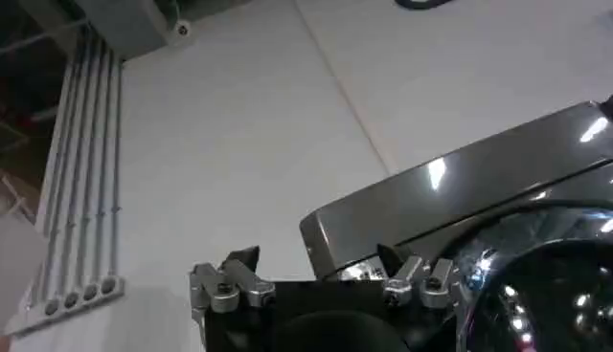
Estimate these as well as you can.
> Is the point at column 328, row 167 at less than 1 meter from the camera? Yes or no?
no
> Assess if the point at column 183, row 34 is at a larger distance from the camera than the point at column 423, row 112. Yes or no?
yes
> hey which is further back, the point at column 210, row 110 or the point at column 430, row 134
the point at column 210, row 110
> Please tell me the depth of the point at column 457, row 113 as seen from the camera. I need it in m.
1.42 meters
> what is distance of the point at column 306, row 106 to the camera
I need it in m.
1.62 meters
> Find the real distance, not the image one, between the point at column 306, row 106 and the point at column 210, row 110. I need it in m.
0.55 meters
